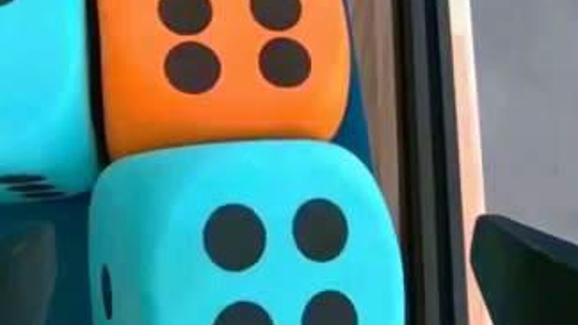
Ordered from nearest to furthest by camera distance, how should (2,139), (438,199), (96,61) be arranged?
(2,139) < (96,61) < (438,199)

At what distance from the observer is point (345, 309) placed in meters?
0.17

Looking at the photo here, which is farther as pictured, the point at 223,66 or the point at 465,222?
the point at 465,222

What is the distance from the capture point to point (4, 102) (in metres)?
0.16

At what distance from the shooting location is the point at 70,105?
16.4 cm

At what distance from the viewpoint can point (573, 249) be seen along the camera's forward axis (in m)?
0.10

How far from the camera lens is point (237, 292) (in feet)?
0.53

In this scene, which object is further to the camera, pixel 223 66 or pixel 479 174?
pixel 479 174

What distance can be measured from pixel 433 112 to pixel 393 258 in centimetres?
10.6

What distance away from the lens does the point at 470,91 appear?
0.29 metres

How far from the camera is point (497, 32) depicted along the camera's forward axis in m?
1.30

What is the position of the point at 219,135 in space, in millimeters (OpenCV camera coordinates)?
(-21, -8, 173)

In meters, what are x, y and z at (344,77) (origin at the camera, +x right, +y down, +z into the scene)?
(0.017, -0.027, 0.189)

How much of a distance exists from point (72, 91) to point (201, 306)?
0.07 metres

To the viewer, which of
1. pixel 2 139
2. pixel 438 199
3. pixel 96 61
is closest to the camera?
pixel 2 139

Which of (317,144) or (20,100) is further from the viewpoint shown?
(317,144)

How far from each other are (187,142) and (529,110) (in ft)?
4.03

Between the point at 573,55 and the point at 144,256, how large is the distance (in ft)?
4.53

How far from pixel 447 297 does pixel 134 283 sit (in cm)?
14.6

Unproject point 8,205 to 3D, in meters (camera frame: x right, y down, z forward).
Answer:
(-0.114, 0.017, 0.224)

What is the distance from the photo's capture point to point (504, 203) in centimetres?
121.3

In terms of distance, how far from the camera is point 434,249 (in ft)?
0.83
